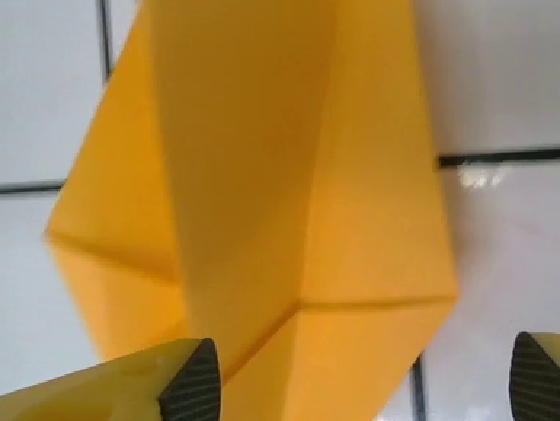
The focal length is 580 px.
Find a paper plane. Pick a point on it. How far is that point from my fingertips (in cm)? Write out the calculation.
Where the fingertips would meet: at (364, 365), depth ≈ 9.3 cm
Paper plane: at (280, 206), depth ≈ 15.7 cm
Forward = object depth - fingertip depth = 15.7 - 9.3 = 6.4 cm
Right of the fingertips ≈ -2.2 cm
Down from the fingertips ≈ -2.0 cm
Total distance = sqrt(forward^2 + right^2 + down^2) = sqrt(6.4^2 + (-2.2)^2 + (-2.0)^2) = 7.1 cm
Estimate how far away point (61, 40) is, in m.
0.201
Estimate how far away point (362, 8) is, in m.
0.160
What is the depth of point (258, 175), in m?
0.148
